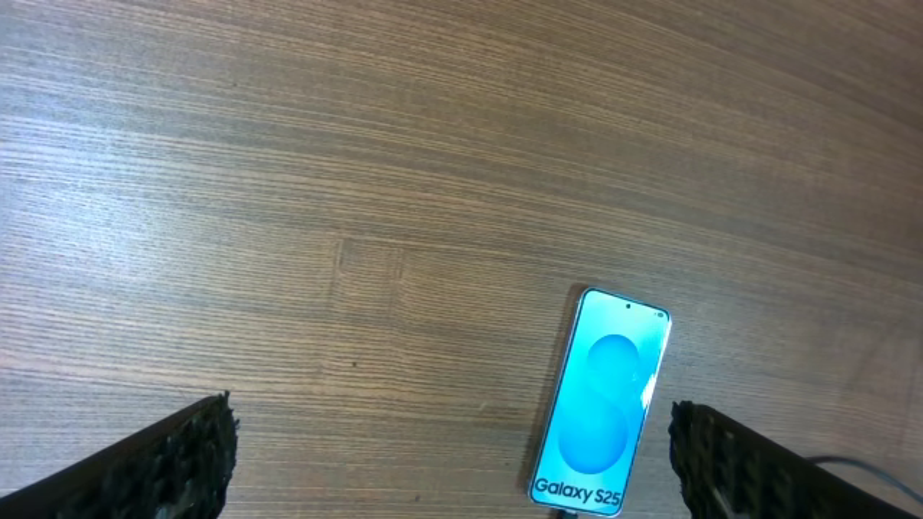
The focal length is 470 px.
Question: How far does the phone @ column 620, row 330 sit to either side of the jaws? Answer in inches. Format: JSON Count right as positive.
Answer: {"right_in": 4.2}

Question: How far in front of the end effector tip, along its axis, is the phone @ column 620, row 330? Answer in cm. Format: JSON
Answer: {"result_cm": 19.3}

